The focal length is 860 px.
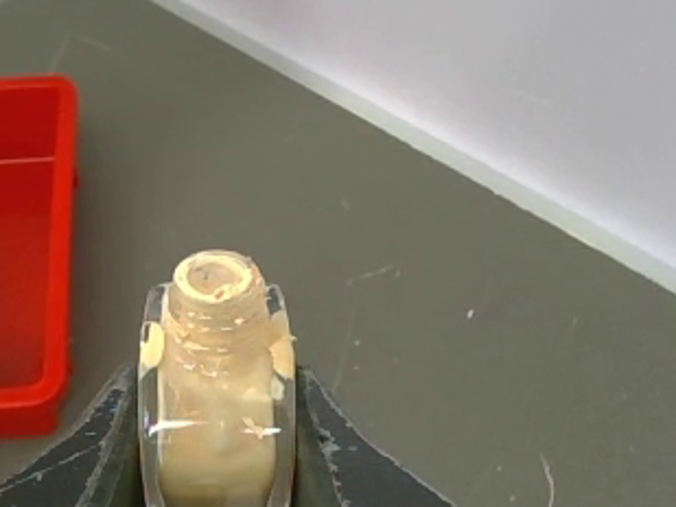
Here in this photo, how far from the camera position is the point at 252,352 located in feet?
0.371

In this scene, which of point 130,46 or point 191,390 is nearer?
point 191,390

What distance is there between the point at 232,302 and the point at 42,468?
3.1 cm

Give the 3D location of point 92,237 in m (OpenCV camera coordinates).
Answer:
(-0.194, -0.013, 0.664)

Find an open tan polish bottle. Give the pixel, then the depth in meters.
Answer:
[215, 435], 0.108 meters

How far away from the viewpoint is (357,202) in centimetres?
71.3

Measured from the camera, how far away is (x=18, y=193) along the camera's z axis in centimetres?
68.2

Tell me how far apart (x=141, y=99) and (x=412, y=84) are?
24.3 cm

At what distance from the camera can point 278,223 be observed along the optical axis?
0.692 meters

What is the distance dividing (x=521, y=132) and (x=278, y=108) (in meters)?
0.212

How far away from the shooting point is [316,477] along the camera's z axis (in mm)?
99

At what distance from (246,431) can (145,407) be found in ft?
0.047

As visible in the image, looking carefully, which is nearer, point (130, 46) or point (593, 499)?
point (593, 499)

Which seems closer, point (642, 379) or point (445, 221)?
point (642, 379)

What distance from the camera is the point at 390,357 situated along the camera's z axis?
2.046 ft

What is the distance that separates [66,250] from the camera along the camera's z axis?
1.824 feet

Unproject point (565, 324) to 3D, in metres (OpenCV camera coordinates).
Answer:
(0.167, 0.053, 0.657)

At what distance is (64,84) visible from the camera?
0.655m
